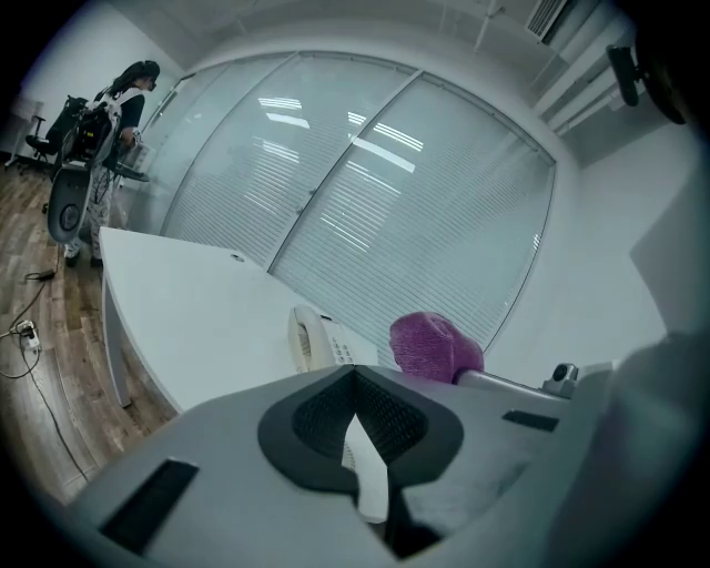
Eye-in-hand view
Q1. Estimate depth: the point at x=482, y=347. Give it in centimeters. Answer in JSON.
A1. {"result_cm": 65.9}

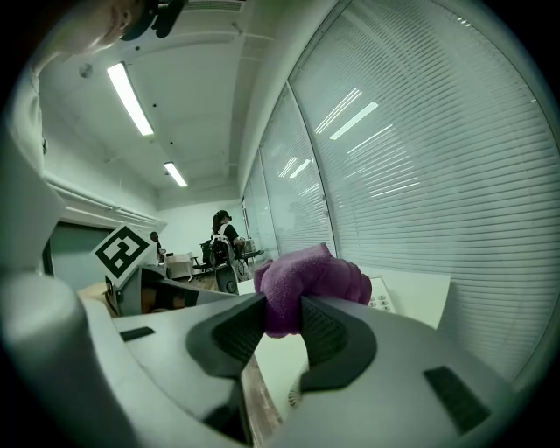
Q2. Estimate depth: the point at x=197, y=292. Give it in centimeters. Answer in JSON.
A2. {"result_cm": 11.4}

